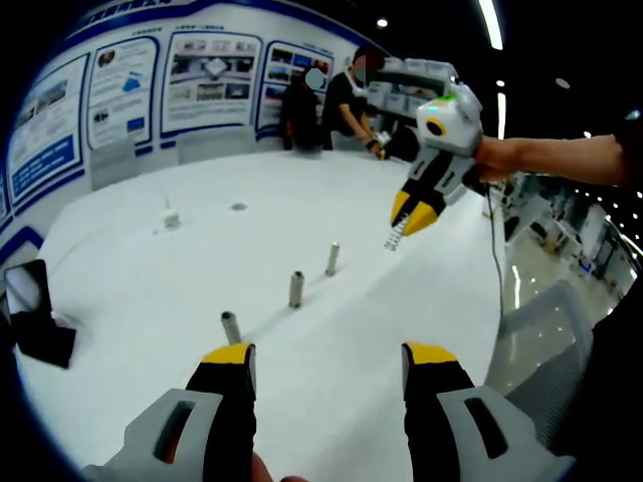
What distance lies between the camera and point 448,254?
45.8cm

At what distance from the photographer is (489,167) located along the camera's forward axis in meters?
0.212

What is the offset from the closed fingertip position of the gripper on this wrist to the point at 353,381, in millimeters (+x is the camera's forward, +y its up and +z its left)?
(84, -90, -27)

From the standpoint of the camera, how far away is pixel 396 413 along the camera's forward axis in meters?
0.167

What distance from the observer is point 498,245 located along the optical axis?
574 millimetres

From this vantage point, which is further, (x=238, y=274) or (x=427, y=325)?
(x=238, y=274)

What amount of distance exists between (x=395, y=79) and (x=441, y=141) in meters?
2.809

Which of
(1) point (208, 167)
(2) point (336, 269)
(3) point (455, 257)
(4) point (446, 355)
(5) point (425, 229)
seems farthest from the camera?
(1) point (208, 167)

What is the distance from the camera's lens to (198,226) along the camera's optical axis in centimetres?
39.0

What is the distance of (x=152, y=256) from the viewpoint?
29.1 cm

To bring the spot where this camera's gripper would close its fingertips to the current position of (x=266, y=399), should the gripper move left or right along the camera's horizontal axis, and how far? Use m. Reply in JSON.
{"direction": "left", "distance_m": 0.062}

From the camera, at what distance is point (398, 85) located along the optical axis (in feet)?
9.448

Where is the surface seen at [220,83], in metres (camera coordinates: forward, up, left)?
(1.380, 1.512, 0.974)

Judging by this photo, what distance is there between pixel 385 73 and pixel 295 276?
2802 mm

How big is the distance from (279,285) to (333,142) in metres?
1.364

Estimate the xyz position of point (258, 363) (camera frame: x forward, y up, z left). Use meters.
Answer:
(0.201, -0.128, 0.073)

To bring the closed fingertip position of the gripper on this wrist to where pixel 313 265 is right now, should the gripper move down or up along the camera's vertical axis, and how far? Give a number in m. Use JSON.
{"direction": "up", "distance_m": 0.026}

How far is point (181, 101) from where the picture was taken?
1.232 meters

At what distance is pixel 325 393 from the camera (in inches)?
7.25

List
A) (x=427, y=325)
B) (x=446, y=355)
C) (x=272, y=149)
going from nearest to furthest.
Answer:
(x=446, y=355) < (x=427, y=325) < (x=272, y=149)

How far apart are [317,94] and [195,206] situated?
2478mm

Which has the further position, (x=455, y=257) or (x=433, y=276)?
(x=455, y=257)

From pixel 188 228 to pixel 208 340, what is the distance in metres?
0.270

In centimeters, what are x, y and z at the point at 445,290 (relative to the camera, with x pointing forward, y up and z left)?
(34.6, -8.3, -22.4)

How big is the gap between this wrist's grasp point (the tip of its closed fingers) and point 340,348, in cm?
13.5

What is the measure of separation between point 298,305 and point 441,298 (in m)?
0.245

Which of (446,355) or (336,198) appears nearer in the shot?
(446,355)
